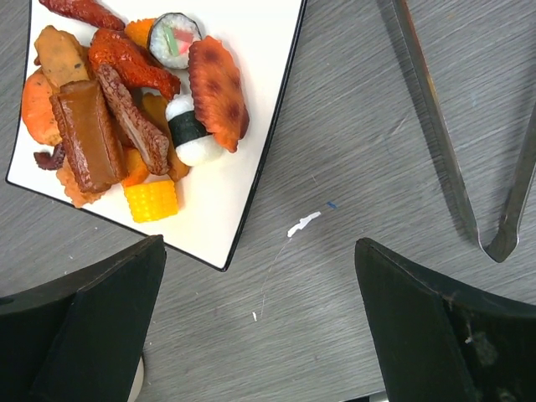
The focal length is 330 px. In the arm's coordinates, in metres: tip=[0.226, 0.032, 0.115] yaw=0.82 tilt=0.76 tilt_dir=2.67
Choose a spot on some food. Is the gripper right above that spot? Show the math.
Food: pixel (214, 74)
Where the gripper would land: (296, 207)
Gap right in the image ≈ -0.047 m
Gap up in the image ≈ 0.090 m
Image right, in the arm's axes = (cos(yaw), sin(yaw)) = (cos(0.82), sin(0.82)) = (0.682, 0.731)
Image up, in the arm's axes = (-sin(yaw), cos(yaw)) = (-0.731, 0.682)
Move = gap right × image right + gap up × image up = -0.047 × (0.682, 0.731) + 0.090 × (-0.731, 0.682) = (-0.098, 0.027) m
Goal = tip + move = (0.226, 0.032) + (-0.098, 0.027) = (0.128, 0.059) m
Length of the move = √((-0.098)² + 0.027²) = 0.102 m
Lined up (within 0.02 m)? 0.102 ≥ 0.02, so no
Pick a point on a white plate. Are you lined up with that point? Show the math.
White plate: pixel (260, 31)
Where the gripper would land: (296, 207)
Gap right in the image ≈ -0.023 m
Gap up in the image ≈ 0.122 m
Image right, in the arm's axes = (cos(yaw), sin(yaw)) = (cos(0.82), sin(0.82)) = (0.682, 0.731)
Image up, in the arm's axes = (-sin(yaw), cos(yaw)) = (-0.731, 0.682)
Move = gap right × image right + gap up × image up = -0.023 × (0.682, 0.731) + 0.122 × (-0.731, 0.682) = (-0.105, 0.066) m
Goal = tip + move = (0.226, 0.032) + (-0.105, 0.066) = (0.121, 0.098) m
Length of the move = √((-0.105)² + 0.066²) = 0.124 m
Lined up (within 0.02 m)? 0.124 ≥ 0.02, so no
